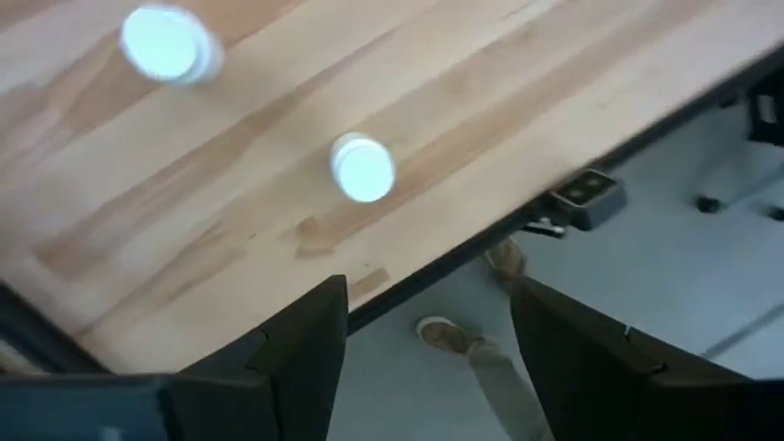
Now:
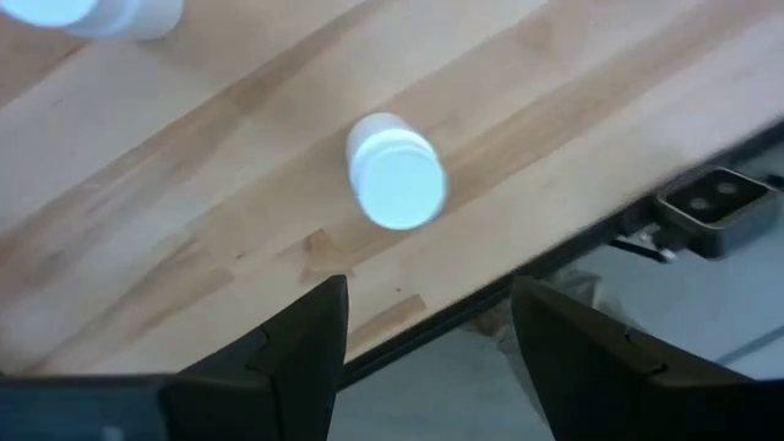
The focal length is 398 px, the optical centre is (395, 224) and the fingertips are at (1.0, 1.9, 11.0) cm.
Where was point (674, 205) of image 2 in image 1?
[560, 195]
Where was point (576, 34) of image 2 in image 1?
[482, 81]
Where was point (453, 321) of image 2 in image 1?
[412, 290]
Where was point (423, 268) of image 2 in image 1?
[385, 247]
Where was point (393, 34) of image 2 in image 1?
[361, 81]
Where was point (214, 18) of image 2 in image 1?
[243, 71]
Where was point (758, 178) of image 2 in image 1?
[611, 174]
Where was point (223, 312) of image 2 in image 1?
[236, 282]
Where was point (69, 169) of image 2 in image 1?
[132, 173]
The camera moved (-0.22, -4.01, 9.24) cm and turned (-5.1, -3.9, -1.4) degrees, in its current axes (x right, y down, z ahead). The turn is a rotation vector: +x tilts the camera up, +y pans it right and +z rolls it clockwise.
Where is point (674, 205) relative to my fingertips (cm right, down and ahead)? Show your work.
In image 1: (560, 195)
Lens distortion: small
Corrected for the turn = (560, 195) rotated by (5.1, 3.9, 1.4) degrees = (596, 162)
Parallax in x = 596 - 674 = -78 px
Pixels from centre = 596 - 395 = 201 px
Depth = (focal length · move right - pixels from centre · move ahead) / parallax = (398 · (-0.22) - 201 · 9.24) / (-78) = (-87.56 - 1857.24) / (-78) = -1944.8 / (-78) = 24.9 cm
Right of the camera ≈ 17.6 cm
Down from the camera ≈ -1.2 cm
Offset = (right, down, depth) - fingertips = (17.6, -1.2, 24.9) - (1.0, 1.9, 11.0) = (16.6, -3.1, 13.9) cm
Would closing now pinch that exact spot? no
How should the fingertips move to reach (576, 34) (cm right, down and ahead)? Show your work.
In image 1: (482, 81)
Lens distortion: small
Corrected for the turn = (482, 81) rotated by (5.1, 3.9, 1.4) degrees = (519, 39)
Parallax in x = 519 - 576 = -57 px
Pixels from centre = 519 - 395 = 124 px
Depth = (focal length · move right - pixels from centre · move ahead) / parallax = (398 · (-0.22) - 124 · 9.24) / (-57) = (-87.56 - 1145.76) / (-57) = -1233.32 / (-57) = 21.6 cm
Right of the camera = (x - centre x) · depth / focal length = (576 - 395) · 21.6 / 398 = 9.8 cm
Down from the camera = (y - centre y) · depth / focal length = (34 - 224) · 21.6 / 398 = -10.3 cm
Offset = (right, down, depth) - fingertips = (9.8, -10.3, 21.6) - (1.0, 1.9, 11.0) = (8.8, -12.2, 10.6) cm
Would closing now pinch that exact spot? no
